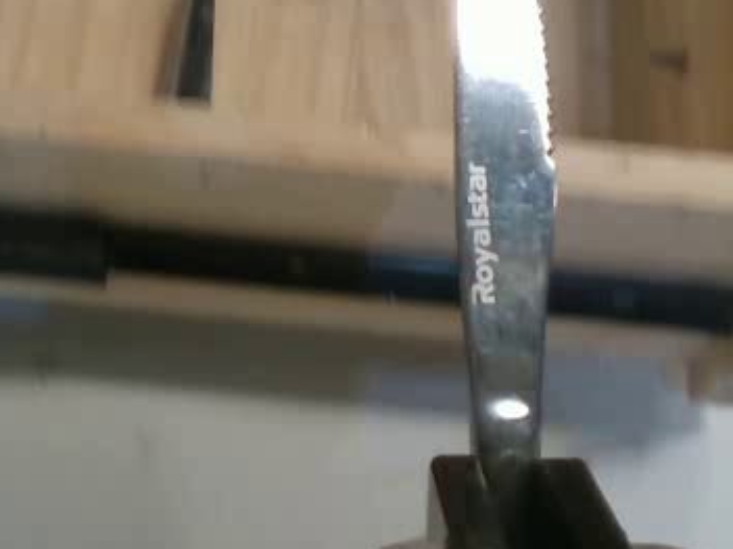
Input: How much more depth does the spot at pixel x=19, y=239 have than the spot at pixel x=527, y=437 in cm? Reply in plain English.
Output: Behind the spot at pixel x=527, y=437, at a greater camera distance, sits the spot at pixel x=19, y=239, by 16 centimetres.
Input: what depth is the spot at pixel x=652, y=201 at
(in cm) Reply in plain English.
Output: The spot at pixel x=652, y=201 is at a depth of 33 centimetres.
Input: How far away does the spot at pixel x=203, y=84 sit from the point where this was shot in cm? Reply in plain English.
Output: From where the picture was taken, the spot at pixel x=203, y=84 is about 44 centimetres away.
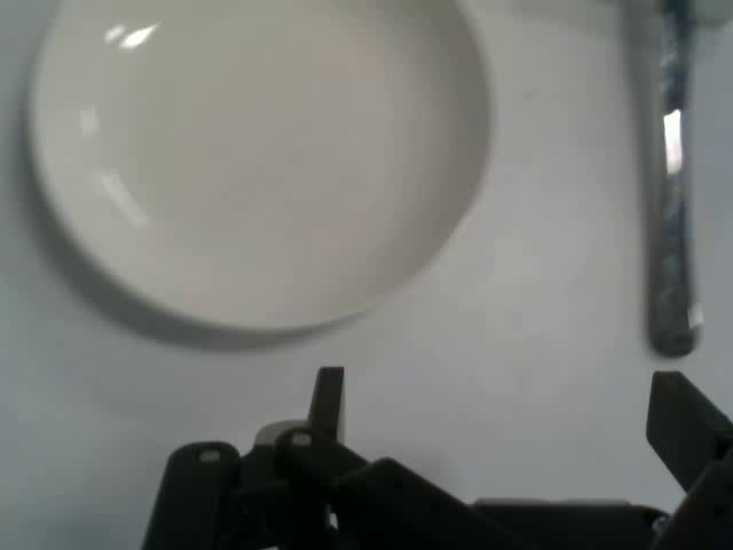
Input: How much more depth does the spot at pixel x=664, y=61 have than the spot at pixel x=194, y=143 in cm? Reply in plain English.
Output: Behind the spot at pixel x=194, y=143, at a greater camera distance, sits the spot at pixel x=664, y=61, by 5 centimetres.
Input: what depth is the spot at pixel x=84, y=20 at
(in cm) Reply in plain English.
Output: The spot at pixel x=84, y=20 is at a depth of 26 centimetres.
Input: How far away does the spot at pixel x=269, y=206 sit from the point where this was shot in cm? Reply in plain English.
Output: From where the picture was taken, the spot at pixel x=269, y=206 is about 27 centimetres away.
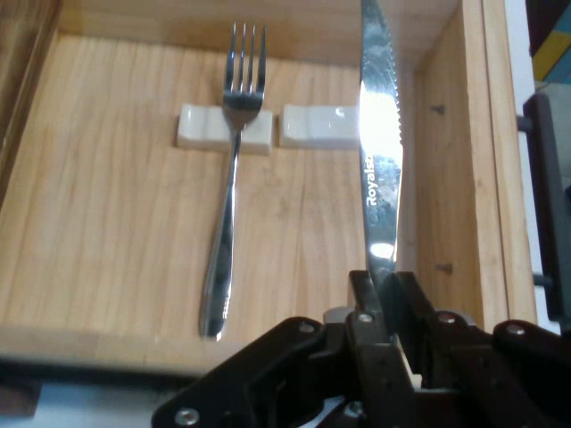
Input: what depth is the spot at pixel x=468, y=374 at
(in cm) Reply in plain English.
Output: The spot at pixel x=468, y=374 is at a depth of 11 centimetres.
Input: How far away does the spot at pixel x=243, y=50 sit from the point where this was shot in cm? Reply in plain English.
Output: From where the picture was taken, the spot at pixel x=243, y=50 is about 44 centimetres away.
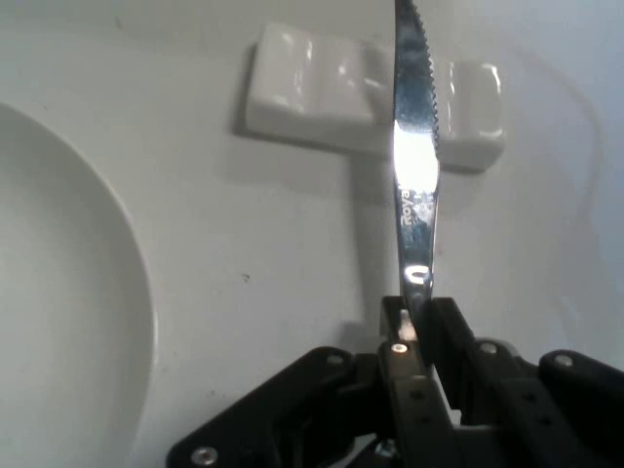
Input: what depth is the spot at pixel x=530, y=254 at
(in cm) Reply in plain English.
Output: The spot at pixel x=530, y=254 is at a depth of 22 centimetres.
Input: How far away does the spot at pixel x=239, y=383 sit from the point where this was shot in cm? Reply in plain English.
Output: From where the picture was taken, the spot at pixel x=239, y=383 is about 20 centimetres away.
